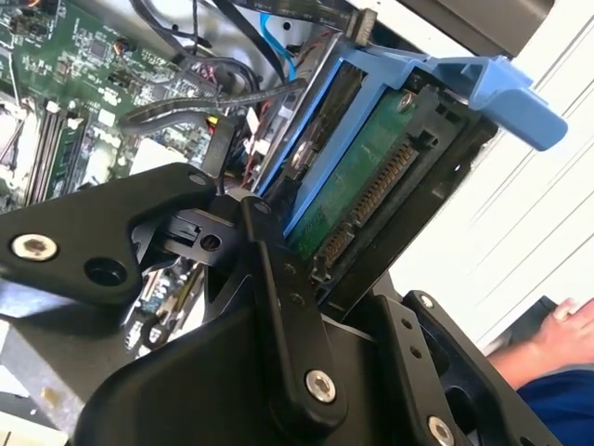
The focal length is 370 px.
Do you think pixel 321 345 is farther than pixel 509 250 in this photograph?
No

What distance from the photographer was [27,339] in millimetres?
62

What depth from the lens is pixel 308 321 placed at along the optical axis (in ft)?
0.266

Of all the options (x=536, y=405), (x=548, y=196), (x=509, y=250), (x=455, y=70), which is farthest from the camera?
(x=536, y=405)

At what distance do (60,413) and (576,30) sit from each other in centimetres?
41.4

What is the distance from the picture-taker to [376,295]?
112 millimetres

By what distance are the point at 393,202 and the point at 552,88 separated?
1.062ft

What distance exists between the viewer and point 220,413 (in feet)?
0.203

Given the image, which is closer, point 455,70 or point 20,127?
point 455,70

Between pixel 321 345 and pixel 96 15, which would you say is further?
pixel 96 15

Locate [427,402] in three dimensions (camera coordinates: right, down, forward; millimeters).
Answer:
(28, 39, 78)

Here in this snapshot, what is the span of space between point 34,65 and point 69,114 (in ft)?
0.168

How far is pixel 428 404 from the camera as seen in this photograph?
0.077 m

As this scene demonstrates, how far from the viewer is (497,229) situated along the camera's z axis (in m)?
0.390

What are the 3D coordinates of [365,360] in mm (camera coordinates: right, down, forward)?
(17, 35, 91)

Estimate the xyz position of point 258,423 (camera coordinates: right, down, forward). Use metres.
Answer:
(-0.006, 0.035, 0.064)

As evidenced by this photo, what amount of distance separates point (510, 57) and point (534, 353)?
607 millimetres

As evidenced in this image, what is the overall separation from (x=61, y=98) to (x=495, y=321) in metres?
0.527

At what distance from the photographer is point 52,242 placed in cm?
6.9

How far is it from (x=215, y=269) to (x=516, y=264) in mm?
403

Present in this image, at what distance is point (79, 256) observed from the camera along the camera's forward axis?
0.070 meters

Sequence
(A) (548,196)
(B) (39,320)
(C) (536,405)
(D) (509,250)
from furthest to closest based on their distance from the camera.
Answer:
1. (C) (536,405)
2. (D) (509,250)
3. (A) (548,196)
4. (B) (39,320)

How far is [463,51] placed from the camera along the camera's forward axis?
0.166 meters
